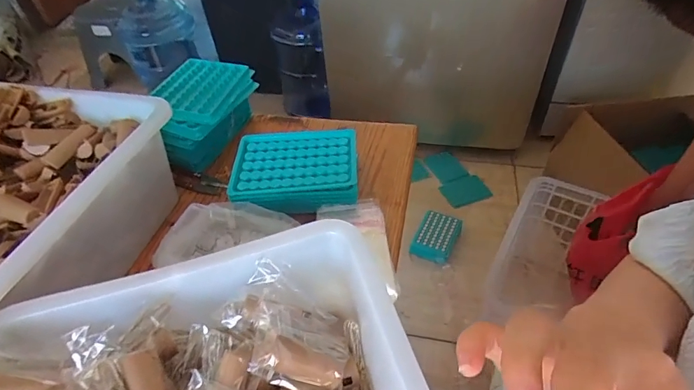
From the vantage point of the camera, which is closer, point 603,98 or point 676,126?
point 676,126

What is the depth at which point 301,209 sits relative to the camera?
425 mm

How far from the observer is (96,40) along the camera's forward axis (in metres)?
1.524

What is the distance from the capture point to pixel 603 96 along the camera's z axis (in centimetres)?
111.7

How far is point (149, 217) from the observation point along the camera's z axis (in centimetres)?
39.6

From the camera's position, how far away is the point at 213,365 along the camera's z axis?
25.0 cm

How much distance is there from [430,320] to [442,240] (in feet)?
0.669

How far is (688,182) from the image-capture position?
0.601m

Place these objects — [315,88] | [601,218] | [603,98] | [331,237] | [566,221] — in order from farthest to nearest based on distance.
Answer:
[315,88] → [603,98] → [566,221] → [601,218] → [331,237]

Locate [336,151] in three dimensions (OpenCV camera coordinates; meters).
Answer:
(-0.011, -0.047, 0.441)

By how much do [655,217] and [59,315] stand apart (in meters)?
0.439

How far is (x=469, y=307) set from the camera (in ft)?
2.987

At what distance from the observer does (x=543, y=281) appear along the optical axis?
91.0 cm

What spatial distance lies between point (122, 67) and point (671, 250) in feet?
5.955

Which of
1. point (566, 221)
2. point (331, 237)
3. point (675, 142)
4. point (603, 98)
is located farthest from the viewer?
point (603, 98)

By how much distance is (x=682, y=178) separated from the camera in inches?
24.15

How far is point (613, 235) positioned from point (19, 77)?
206.8cm

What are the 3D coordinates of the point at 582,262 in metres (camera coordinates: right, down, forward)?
(0.399, 0.114, 0.689)

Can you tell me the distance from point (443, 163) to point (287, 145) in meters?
0.855

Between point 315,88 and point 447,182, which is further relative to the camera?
point 315,88

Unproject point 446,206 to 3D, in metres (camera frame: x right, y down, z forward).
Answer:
(0.280, 0.032, 1.141)

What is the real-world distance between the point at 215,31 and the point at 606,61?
118.8 cm

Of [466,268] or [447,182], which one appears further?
[447,182]
